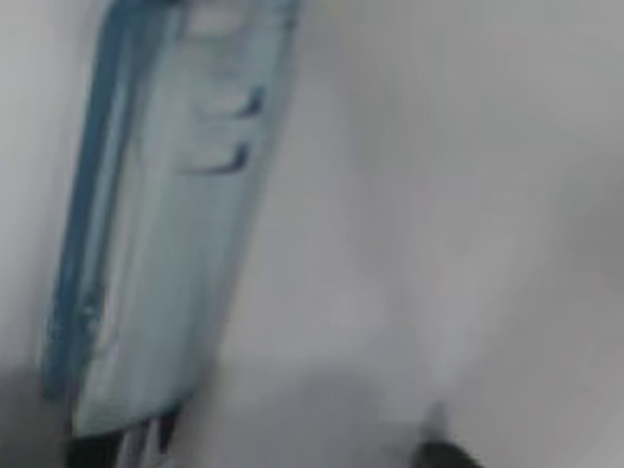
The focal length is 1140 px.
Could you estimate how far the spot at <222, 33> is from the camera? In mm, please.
93
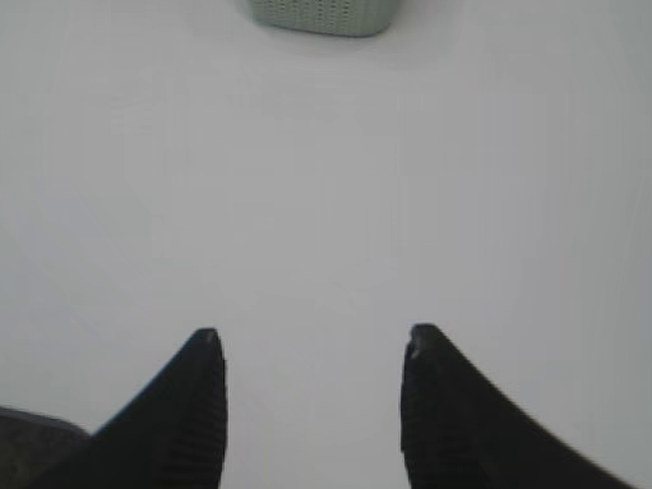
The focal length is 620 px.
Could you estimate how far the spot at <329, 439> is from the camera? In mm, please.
334
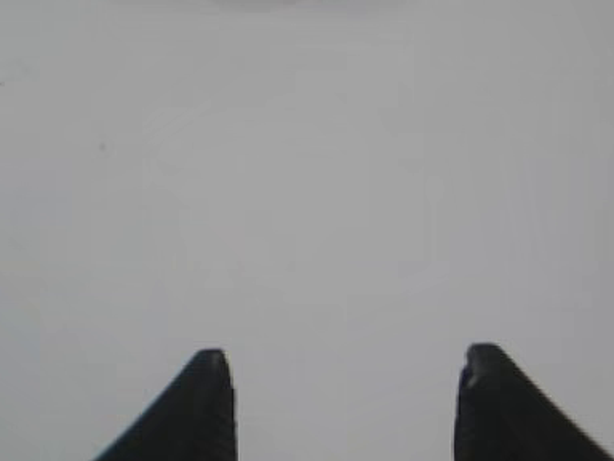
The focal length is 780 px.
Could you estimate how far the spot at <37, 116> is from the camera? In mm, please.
456
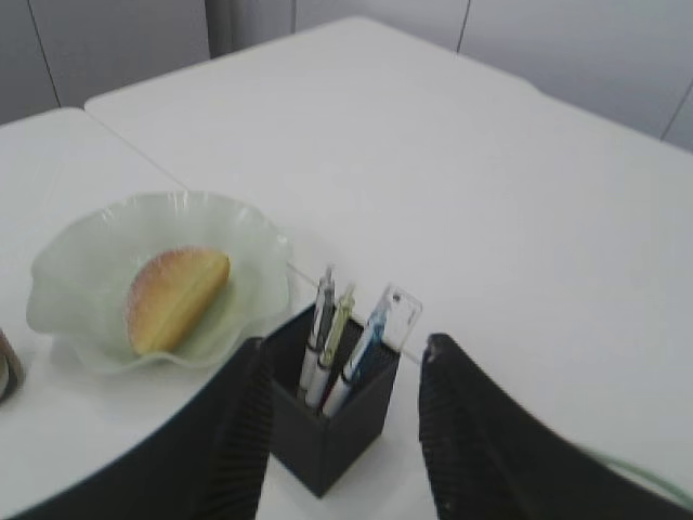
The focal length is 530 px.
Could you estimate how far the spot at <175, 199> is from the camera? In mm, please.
543
